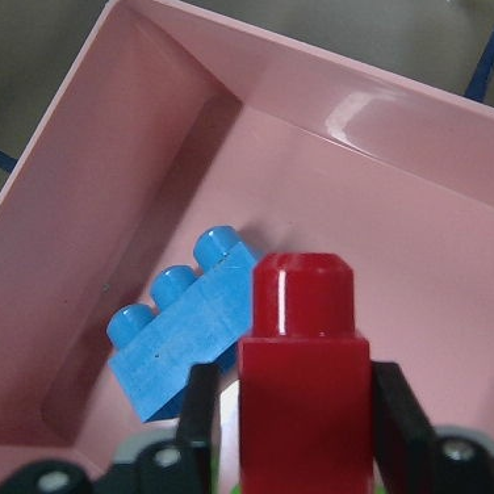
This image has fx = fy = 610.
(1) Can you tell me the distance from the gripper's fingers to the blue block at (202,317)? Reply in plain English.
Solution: Right now, the blue block at (202,317) is 14.9 cm from the gripper tips.
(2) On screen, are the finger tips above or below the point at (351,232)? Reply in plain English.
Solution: In the photo, the finger tips are below the point at (351,232).
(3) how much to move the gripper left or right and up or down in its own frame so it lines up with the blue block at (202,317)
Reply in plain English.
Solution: The sideways and vertical offset from the gripper's axis to the blue block at (202,317) is 3.5 cm left and 2.7 cm down.
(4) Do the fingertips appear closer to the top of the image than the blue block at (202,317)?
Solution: No.
